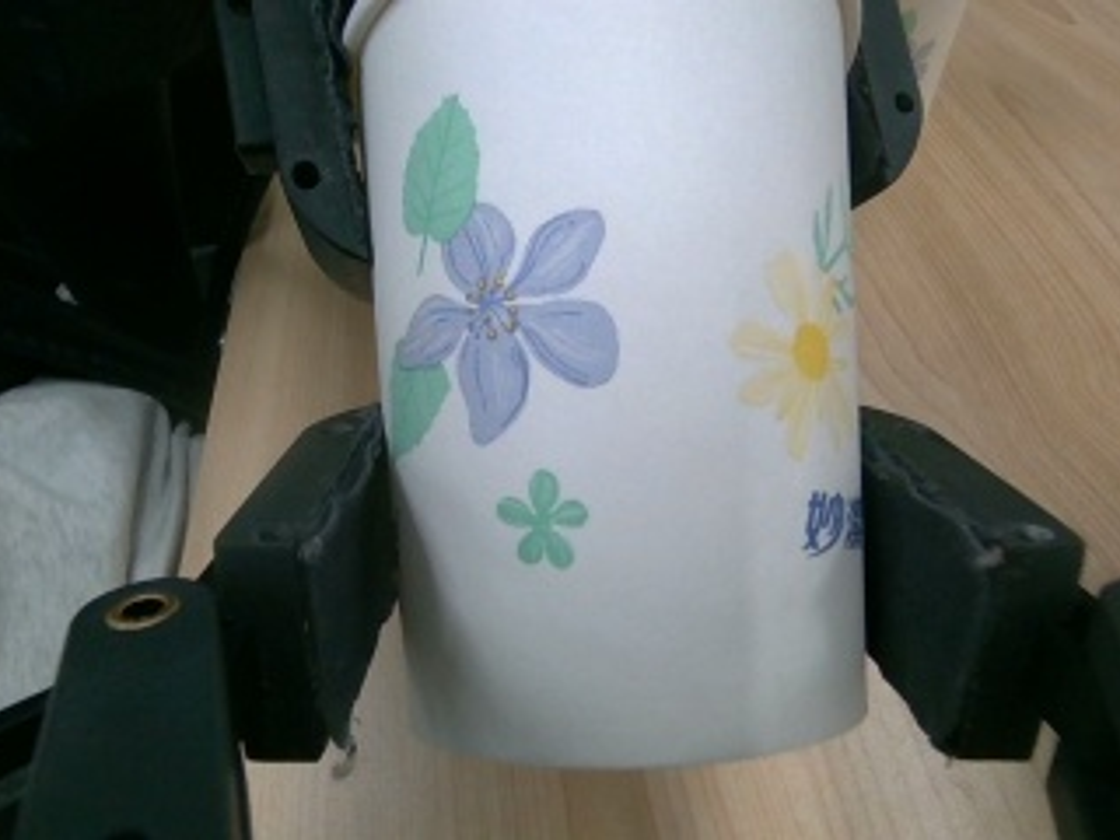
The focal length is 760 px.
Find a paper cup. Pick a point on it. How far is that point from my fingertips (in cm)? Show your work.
Where the fingertips would meet: at (608, 463), depth ≈ 11.2 cm
Paper cup: at (607, 141), depth ≈ 7.2 cm
Forward = object depth - fingertip depth = 7.2 - 11.2 = -4.0 cm
Right of the fingertips ≈ -0.3 cm
Down from the fingertips ≈ -3.3 cm
Straight-line distance = √(forward² + right² + down²) = √((-4.0)² + (-0.3)² + (-3.3)²) = 5.2 cm
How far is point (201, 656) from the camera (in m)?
0.060
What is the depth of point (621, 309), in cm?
7.2
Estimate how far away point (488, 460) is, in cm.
7.6
